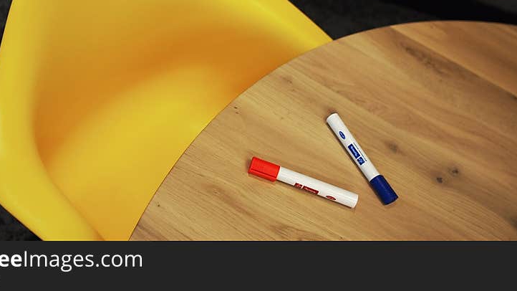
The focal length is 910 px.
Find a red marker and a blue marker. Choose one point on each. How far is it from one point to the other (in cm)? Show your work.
Red marker: at (302, 181), depth ≈ 112.2 cm
Blue marker: at (361, 160), depth ≈ 114.8 cm
Difference in the image plane ≈ 8.1 cm
Depth difference = 114.8 - 112.2 = 2.6 cm
Distance = sqrt(difference in the image plane^2 + depth difference^2) = sqrt(8.1^2 + 2.6^2) = 8.5 cm
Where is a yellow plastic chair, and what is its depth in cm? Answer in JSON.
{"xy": [119, 72], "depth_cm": 132.6}
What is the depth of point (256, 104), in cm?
117.8
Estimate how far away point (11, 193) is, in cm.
107.6
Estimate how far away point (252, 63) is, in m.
1.358
